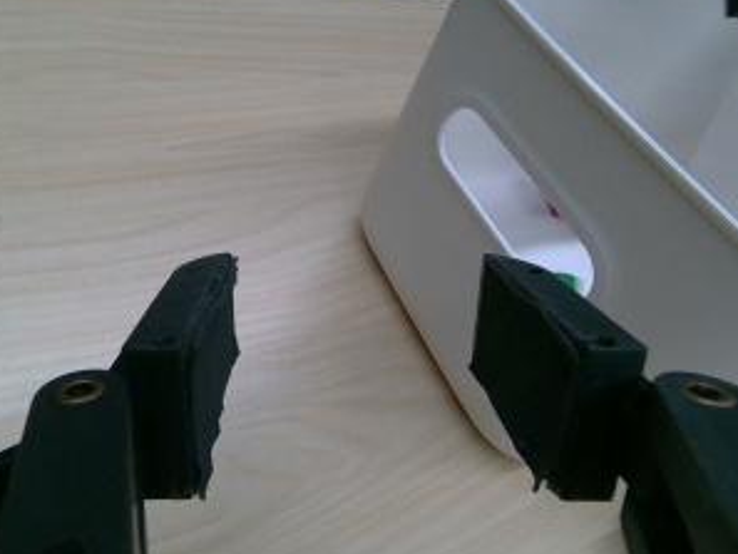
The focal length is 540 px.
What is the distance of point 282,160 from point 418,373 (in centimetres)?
14.7

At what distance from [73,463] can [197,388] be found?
2.1cm

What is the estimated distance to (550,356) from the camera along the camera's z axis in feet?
0.26

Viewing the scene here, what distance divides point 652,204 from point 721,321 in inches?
1.37

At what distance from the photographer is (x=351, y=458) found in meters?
0.23

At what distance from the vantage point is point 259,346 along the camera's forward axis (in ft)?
0.79

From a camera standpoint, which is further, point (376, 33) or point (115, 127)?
point (376, 33)

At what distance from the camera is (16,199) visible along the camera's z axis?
236 millimetres

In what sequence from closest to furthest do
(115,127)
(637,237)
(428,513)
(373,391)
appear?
(637,237)
(428,513)
(373,391)
(115,127)

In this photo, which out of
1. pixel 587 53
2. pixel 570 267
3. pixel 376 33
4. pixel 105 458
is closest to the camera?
pixel 105 458

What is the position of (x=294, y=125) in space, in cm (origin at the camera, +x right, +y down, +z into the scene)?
(-4.8, -9.6, 33.7)

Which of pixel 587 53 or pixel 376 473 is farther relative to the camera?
pixel 587 53

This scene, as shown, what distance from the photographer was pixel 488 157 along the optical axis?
34.3 cm

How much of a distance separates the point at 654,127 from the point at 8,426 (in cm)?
41.8

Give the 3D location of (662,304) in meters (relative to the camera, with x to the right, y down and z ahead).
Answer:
(0.081, 0.008, 0.160)

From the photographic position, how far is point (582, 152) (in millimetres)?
167

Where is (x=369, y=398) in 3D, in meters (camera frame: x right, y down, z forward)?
(-0.001, 0.055, 0.246)

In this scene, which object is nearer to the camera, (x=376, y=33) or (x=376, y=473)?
(x=376, y=473)

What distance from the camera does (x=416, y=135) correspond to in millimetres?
232

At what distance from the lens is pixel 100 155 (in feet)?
0.88

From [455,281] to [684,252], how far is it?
0.306ft

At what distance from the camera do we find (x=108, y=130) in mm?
280
